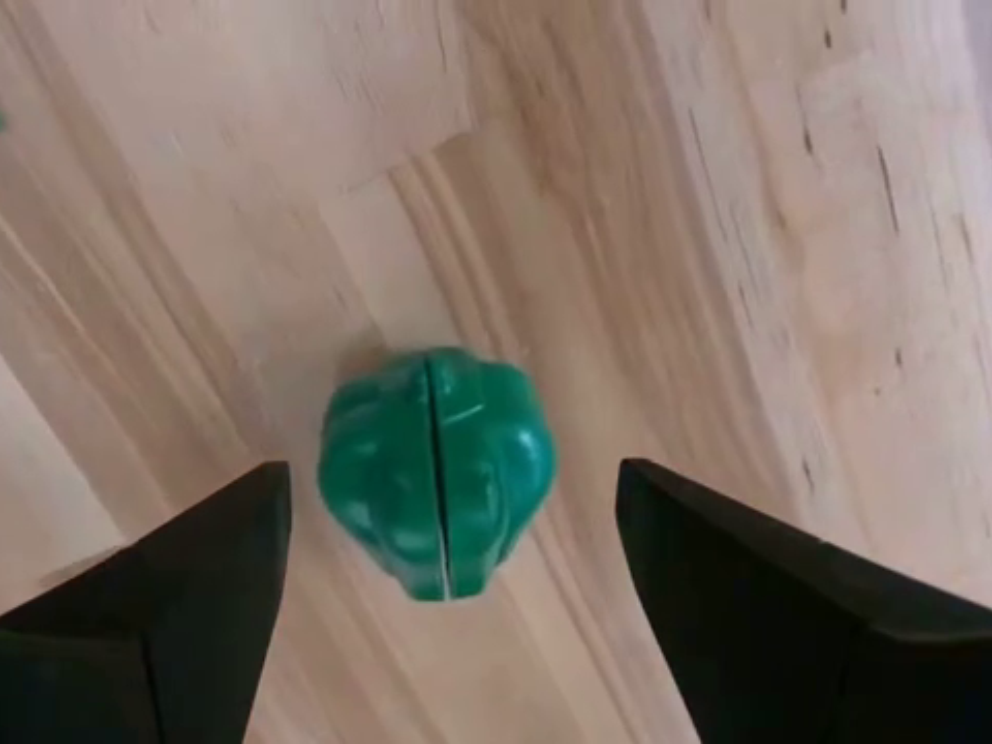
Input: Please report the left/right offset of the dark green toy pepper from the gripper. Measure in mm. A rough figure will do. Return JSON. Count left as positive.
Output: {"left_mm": 3}
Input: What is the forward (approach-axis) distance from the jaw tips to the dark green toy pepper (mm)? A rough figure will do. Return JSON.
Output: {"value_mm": 17}
